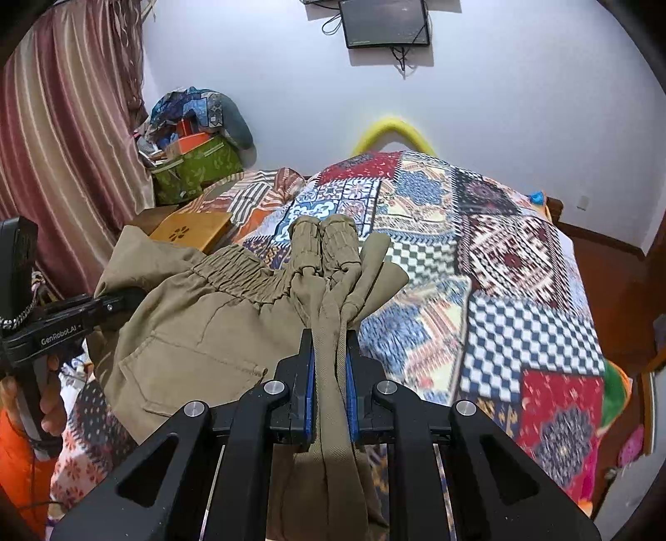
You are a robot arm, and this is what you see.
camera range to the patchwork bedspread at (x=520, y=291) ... 30.6cm
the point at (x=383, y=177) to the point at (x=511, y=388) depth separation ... 33.4cm
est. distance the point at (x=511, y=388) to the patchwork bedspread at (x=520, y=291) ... 15.5cm
